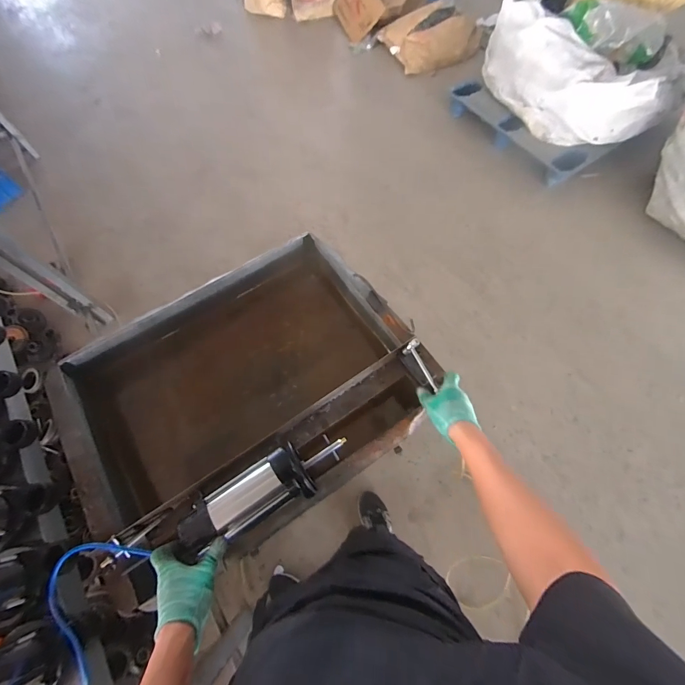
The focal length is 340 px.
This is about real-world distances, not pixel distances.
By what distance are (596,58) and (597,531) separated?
219.3cm

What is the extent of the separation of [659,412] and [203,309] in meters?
1.745

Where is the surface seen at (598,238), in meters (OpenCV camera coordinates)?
(1.402, -0.570, 1.893)

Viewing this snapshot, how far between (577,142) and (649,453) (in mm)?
1608

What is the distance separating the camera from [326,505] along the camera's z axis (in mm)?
1341

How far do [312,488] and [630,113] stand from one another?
231.2 centimetres

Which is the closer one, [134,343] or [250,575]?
[134,343]

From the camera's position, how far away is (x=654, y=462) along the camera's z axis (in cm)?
133.9

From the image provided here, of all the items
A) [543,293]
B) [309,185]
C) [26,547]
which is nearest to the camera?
[26,547]

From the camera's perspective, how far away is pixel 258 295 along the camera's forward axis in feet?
3.346

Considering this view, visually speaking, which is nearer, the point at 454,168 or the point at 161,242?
the point at 161,242

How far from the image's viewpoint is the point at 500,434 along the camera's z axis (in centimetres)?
152.8

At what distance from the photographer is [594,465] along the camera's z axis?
1.363m

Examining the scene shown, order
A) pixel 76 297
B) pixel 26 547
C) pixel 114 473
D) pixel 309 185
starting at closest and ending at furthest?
1. pixel 26 547
2. pixel 114 473
3. pixel 76 297
4. pixel 309 185

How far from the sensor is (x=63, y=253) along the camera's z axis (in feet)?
5.491

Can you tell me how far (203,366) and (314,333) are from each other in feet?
1.154

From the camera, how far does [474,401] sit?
156.8 cm

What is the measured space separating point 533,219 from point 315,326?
5.342ft

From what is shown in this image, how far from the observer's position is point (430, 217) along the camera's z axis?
1.993m

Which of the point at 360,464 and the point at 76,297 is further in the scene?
the point at 76,297

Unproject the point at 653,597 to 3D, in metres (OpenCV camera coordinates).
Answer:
(1.110, 0.914, 1.258)

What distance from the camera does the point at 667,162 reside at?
1.702m

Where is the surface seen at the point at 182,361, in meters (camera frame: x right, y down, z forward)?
(-0.452, 0.052, 0.953)
